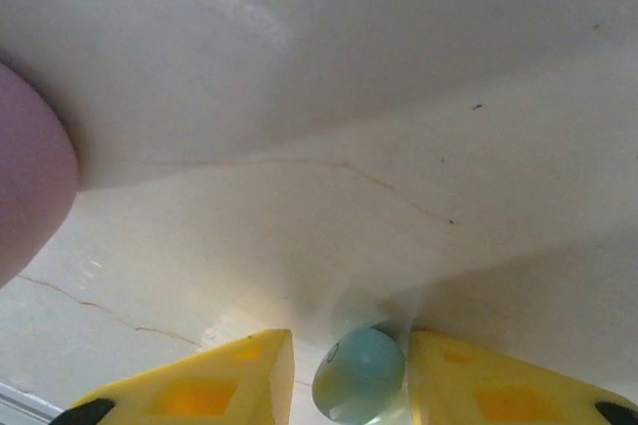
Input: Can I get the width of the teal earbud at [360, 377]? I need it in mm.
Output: Approximately 18 millimeters.
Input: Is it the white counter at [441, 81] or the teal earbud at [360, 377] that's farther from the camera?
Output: That's the teal earbud.
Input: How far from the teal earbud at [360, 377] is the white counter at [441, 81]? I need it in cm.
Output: It's about 5.4 centimeters.
